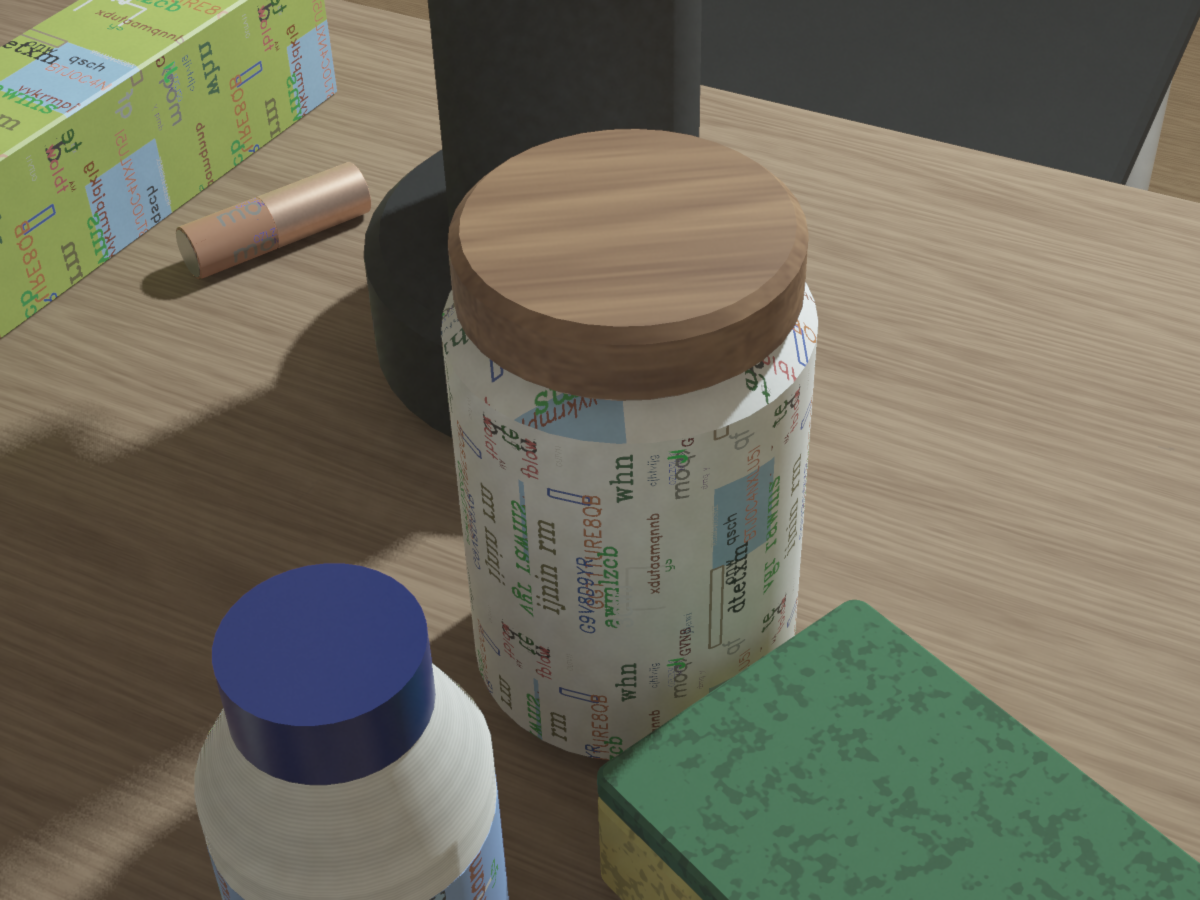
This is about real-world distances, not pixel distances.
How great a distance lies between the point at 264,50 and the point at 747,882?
295 millimetres

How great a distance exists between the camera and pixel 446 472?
0.407 metres

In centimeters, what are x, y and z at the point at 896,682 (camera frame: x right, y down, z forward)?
(5.2, 4.1, 31.8)

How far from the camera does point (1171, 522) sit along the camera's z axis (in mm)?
390

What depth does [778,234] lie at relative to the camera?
0.951 ft

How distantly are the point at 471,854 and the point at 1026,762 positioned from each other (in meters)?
0.100

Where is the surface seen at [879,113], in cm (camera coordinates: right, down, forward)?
(19.7, -23.7, 126.4)

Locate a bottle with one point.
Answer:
(344,751)

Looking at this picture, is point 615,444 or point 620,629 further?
point 620,629

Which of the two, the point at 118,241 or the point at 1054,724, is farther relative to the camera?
the point at 118,241

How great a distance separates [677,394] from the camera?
0.923ft

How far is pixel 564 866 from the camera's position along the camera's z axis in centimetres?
32.9

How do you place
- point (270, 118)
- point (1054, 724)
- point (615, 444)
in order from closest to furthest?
point (615, 444) < point (1054, 724) < point (270, 118)

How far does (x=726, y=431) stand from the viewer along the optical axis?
0.287m

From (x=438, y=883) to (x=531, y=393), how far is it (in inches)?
3.06

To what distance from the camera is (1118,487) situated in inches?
15.68

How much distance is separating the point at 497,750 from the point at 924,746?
0.086 metres

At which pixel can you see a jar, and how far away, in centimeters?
(628, 426), 28.4 centimeters

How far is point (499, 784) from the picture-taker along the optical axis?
0.343 m
